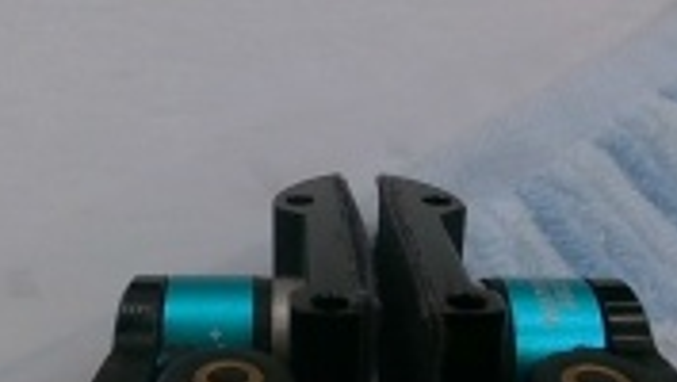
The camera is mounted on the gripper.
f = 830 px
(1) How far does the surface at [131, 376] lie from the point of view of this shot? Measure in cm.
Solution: 7.7 cm
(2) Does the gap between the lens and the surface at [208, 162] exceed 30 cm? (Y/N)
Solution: N
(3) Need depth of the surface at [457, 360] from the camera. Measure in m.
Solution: 0.078 m
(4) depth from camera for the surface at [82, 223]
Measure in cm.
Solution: 13.1 cm
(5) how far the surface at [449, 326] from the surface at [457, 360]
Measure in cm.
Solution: 0.3 cm
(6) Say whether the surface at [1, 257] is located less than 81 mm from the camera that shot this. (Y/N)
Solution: N
